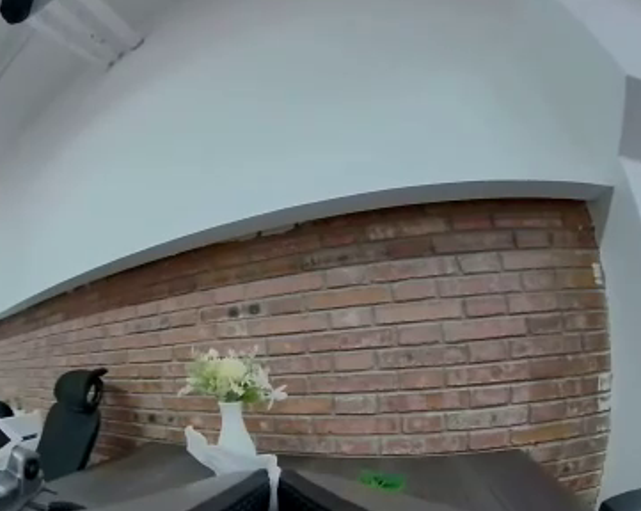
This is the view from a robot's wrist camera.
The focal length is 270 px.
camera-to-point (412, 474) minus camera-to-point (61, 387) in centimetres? My estimate is -17.4 cm.
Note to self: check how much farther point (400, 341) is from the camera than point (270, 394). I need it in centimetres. 14.8 cm.
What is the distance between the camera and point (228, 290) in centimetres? Depth: 80.9 cm.
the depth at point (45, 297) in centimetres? 92.3 cm, roughly.
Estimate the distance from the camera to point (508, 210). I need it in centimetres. It's roughly 73.3 cm from the lens.
